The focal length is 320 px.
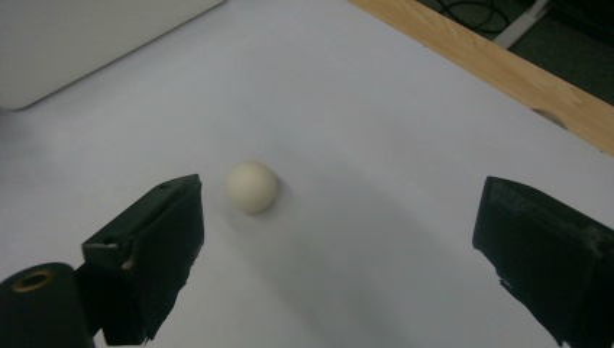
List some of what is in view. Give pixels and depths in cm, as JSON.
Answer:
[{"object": "ball", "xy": [249, 187], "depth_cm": 22.7}]

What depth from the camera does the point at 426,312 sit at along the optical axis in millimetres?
225

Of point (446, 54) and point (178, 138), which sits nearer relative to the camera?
point (178, 138)

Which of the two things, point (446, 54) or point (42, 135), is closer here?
point (42, 135)

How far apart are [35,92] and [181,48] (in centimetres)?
13.9

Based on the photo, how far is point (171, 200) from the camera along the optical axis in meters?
0.075

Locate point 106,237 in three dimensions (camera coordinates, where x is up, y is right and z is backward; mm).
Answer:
(-12, -39, -61)

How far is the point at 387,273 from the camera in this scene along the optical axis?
0.778 ft

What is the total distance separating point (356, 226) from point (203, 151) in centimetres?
14.9

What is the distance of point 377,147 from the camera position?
0.291 metres

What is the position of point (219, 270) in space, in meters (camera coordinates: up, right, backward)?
(-0.072, -0.064, -0.233)

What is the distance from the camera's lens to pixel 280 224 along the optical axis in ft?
0.826

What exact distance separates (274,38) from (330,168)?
177mm

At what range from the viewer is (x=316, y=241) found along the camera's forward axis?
9.70 inches

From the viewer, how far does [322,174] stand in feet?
0.901

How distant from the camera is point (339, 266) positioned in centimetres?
23.8

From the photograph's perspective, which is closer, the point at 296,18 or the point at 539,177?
the point at 539,177

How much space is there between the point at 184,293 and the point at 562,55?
5.591ft
